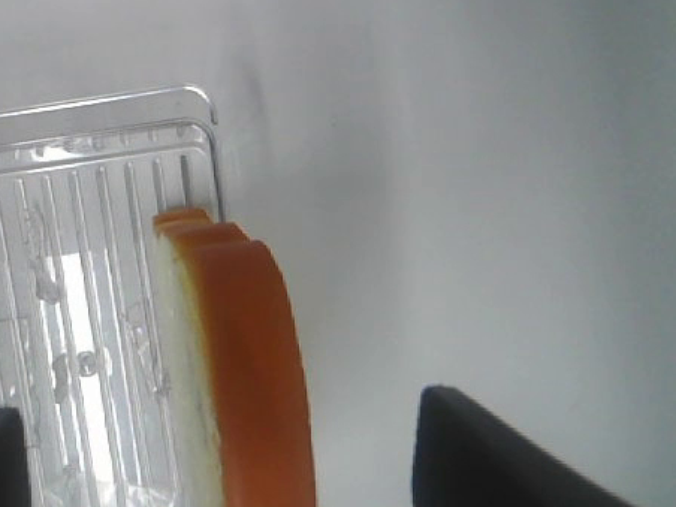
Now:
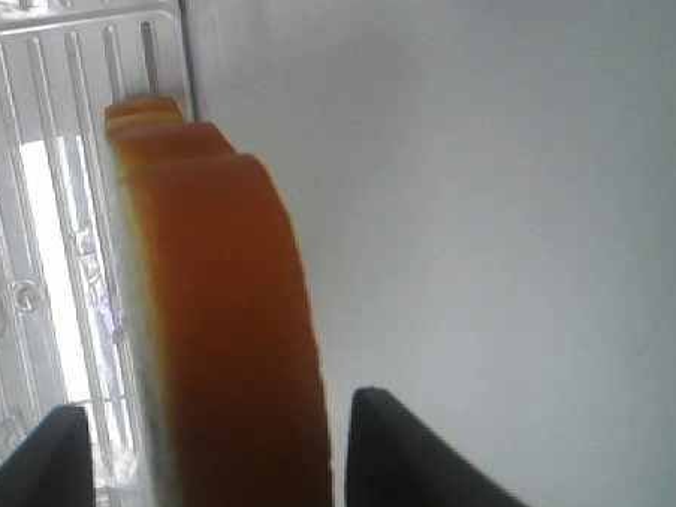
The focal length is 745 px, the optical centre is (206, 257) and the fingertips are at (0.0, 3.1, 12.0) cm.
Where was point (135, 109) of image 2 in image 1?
[175, 217]
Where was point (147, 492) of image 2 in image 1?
out of view
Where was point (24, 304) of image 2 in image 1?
[85, 369]
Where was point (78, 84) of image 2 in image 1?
[132, 200]
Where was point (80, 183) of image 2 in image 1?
[131, 273]
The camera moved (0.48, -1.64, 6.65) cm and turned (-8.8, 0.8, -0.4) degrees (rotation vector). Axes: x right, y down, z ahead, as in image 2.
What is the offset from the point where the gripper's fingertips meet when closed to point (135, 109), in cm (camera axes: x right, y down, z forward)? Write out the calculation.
In image 1: (175, 217)
Lens distortion: small
Corrected for the turn = (175, 217) rotated by (8.8, -0.8, 0.4) degrees = (165, 100)
Parallax in x = 165 − 135 = 30 px
Pixels from centre = 165 − 206 = -41 px
Depth = (focal length × move right − pixels from centre × move ahead) ÷ parallax = (745 × 0.48 − (-41) × 6.65) ÷ 30 = (357.6 − (-272.65)) ÷ 30 = 630.25 ÷ 30 = 21.0 cm
Right of the camera = (x − centre x) × depth ÷ focal length = (135 − 206) × 21.0 ÷ 745 = -2.0 cm
Down from the camera = (y − centre y) × depth ÷ focal length = (109 − 257) × 21.0 ÷ 745 = -4.2 cm
Offset = (right, down, depth) − fingertips = (-2.0, -4.2, 21.0) − (0.0, 3.1, 12.0) = (-2.0, -7.3, 9.0) cm
If I closed now, would that point be between the fingertips? no
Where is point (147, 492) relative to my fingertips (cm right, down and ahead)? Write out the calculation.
In image 1: out of view, so can't triangulate
Depth by eye ≈ 25.1 cm
Right of the camera = (x − centre x) × depth ÷ focal length = (147 − 206) × 25.1 ÷ 745 = -2.0 cm
Down from the camera = (y − centre y) × depth ÷ focal length = (492 − 257) × 25.1 ÷ 745 = 7.9 cm
Offset = (right, down, depth) − fingertips = (-2.0, 7.9, 25.1) − (0.0, 3.1, 12.0) = (-2.0, 4.8, 13.1) cm
If I closed now, would that point be between the fingertips? no
